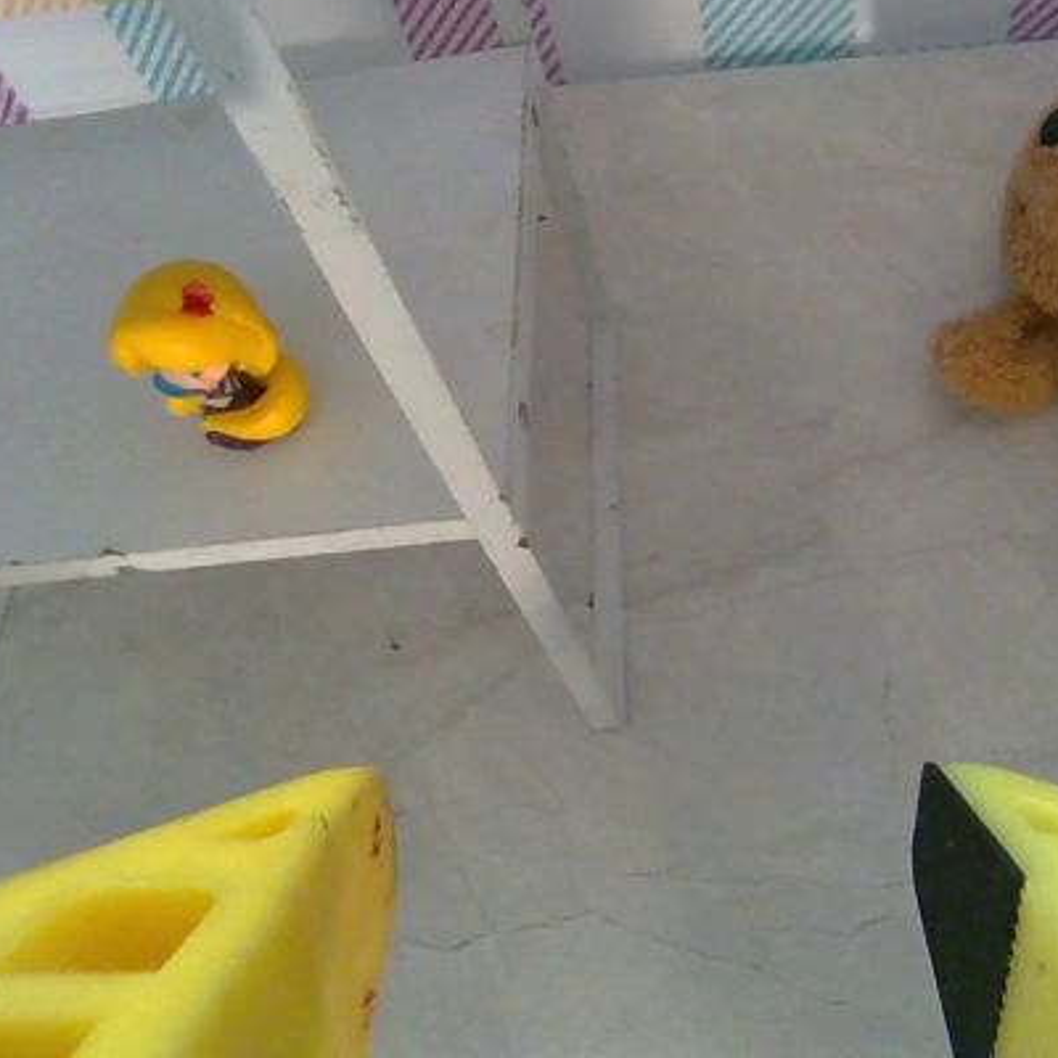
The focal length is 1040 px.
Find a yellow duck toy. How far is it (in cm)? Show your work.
Pixel: (207, 355)
Opposite edges: (136, 281), (288, 432)
Apparent span = sqrt((288 - 136)^2 + (432 - 281)^2) = 214 px
Actual span: about 5.5 cm
Distance = focal length * actual span / apparent span = 1040 * 5.5 / 214 = 26.7 cm
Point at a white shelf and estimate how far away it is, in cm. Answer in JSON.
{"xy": [17, 450], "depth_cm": 30.4}
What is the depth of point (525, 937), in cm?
36.0
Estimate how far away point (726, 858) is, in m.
0.366
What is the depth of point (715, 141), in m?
0.575
